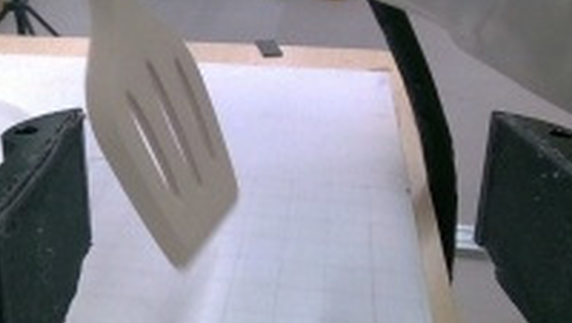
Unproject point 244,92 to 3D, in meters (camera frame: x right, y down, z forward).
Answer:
(-0.036, -0.059, 0.525)

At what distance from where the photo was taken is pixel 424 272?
340 mm

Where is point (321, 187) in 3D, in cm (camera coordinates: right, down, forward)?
(2.2, 1.6, 40.7)

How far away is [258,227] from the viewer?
368mm

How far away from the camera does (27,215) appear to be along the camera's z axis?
0.072 metres

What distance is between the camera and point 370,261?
346mm

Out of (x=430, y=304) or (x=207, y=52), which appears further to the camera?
(x=207, y=52)

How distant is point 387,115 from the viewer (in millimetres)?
499

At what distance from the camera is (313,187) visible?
406mm

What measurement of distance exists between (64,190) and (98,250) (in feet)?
0.889

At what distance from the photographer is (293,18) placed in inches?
108.14

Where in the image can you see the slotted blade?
[170, 147]

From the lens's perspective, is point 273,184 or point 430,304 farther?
point 273,184

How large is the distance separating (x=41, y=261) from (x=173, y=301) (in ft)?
0.794

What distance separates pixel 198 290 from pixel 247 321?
0.033 metres

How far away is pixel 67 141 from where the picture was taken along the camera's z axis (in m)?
0.088

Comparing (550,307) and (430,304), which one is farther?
(430,304)

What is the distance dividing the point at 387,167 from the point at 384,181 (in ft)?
0.064
